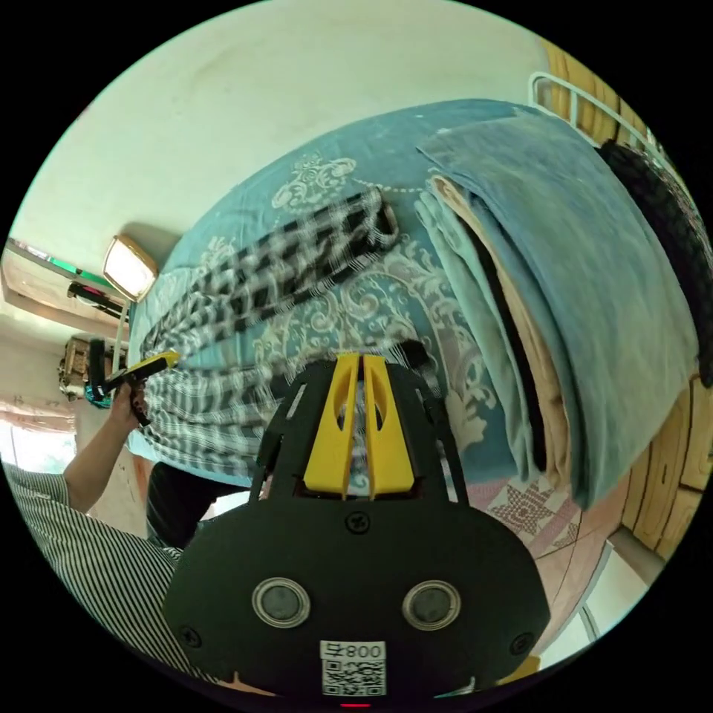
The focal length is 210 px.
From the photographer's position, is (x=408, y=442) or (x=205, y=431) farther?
(x=205, y=431)

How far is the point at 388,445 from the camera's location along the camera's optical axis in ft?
0.231

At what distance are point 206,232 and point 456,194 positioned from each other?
2.446 ft

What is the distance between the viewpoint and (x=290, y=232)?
13.12 inches

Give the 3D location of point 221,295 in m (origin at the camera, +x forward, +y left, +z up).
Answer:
(0.391, 0.291, 0.149)

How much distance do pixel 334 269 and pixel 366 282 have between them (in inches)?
2.19

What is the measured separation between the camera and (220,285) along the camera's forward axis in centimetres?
40.0

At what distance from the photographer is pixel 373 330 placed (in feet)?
0.812

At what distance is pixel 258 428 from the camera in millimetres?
278

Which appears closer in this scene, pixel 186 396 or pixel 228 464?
pixel 228 464

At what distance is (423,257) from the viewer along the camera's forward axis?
237mm

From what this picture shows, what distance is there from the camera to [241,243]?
404 millimetres

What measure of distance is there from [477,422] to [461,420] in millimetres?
17

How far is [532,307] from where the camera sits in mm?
105

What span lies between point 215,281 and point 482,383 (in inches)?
22.05

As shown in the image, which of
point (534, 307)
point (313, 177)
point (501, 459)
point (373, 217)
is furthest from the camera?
point (313, 177)

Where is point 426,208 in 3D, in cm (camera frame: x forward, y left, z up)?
(22.2, -9.6, 20.4)

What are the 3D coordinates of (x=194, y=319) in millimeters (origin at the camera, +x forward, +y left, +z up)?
(428, 403, 109)

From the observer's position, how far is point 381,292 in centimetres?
25.1

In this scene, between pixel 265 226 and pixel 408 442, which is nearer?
pixel 408 442

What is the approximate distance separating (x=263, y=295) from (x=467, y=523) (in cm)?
37.8

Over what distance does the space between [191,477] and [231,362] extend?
396mm

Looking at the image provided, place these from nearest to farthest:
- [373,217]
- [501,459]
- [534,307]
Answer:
[534,307]
[501,459]
[373,217]
